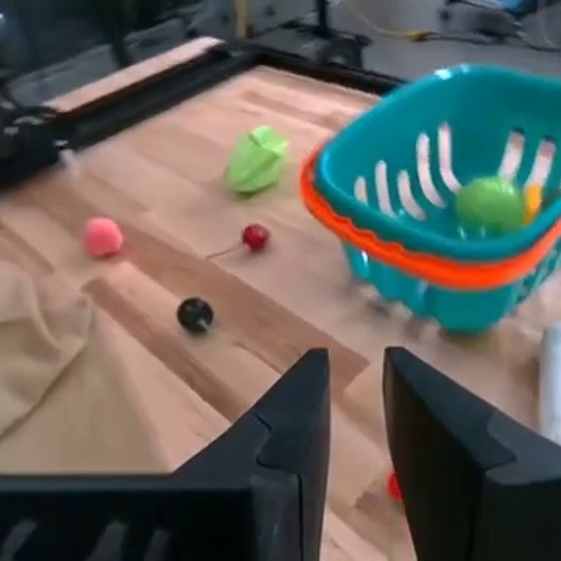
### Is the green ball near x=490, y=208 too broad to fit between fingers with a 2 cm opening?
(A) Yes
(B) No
(A)

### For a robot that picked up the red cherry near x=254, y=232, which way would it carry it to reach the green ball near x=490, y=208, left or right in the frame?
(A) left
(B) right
(B)

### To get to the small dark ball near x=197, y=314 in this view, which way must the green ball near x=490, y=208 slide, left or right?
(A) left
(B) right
(A)

